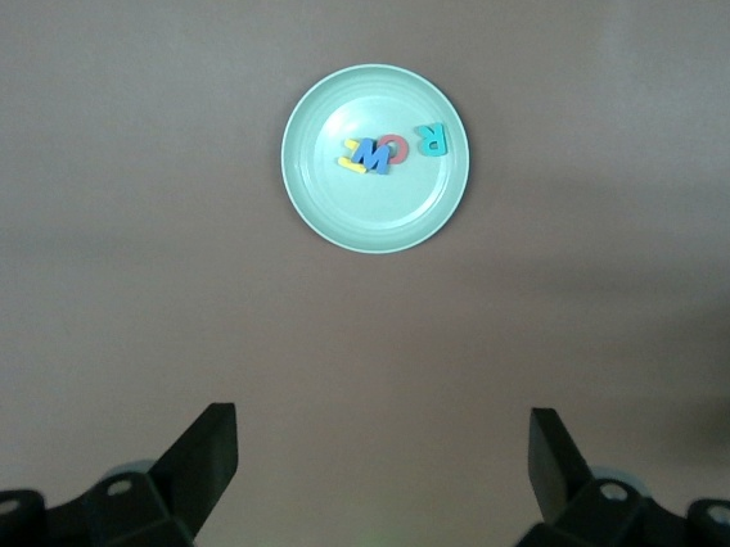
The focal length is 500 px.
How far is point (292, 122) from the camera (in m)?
0.519
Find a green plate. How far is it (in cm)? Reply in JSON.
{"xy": [369, 212], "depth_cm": 55.9}
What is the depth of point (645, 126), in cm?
55.0
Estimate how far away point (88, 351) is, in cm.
59.7
